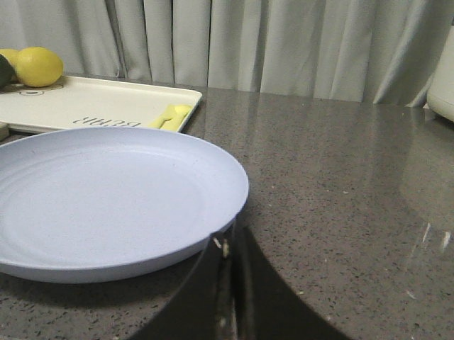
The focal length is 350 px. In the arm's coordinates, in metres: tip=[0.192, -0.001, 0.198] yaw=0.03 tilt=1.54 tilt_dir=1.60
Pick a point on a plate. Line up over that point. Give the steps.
Plate: at (103, 203)
Spot straight below the gripper: below the picture
Gap right in the picture ≈ -0.103 m
Gap up in the picture ≈ 0.165 m
Picture right, in the arm's axes = (cos(yaw), sin(yaw)) = (cos(0.03), sin(0.03)) = (1.000, 0.030)
Picture up, in the arm's axes = (-sin(yaw), cos(yaw)) = (-0.030, 1.000)
Move = gap right × picture right + gap up × picture up = -0.103 × (1.000, 0.030) + 0.165 × (-0.030, 1.000) = (-0.108, 0.162) m
Goal = tip + move = (0.192, -0.001) + (-0.108, 0.162) = (0.084, 0.161) m
Distance to move = √((-0.108)² + 0.162²) = 0.195 m
Lined up already (within 0.02 m)? 0.195 ≥ 0.02, so no
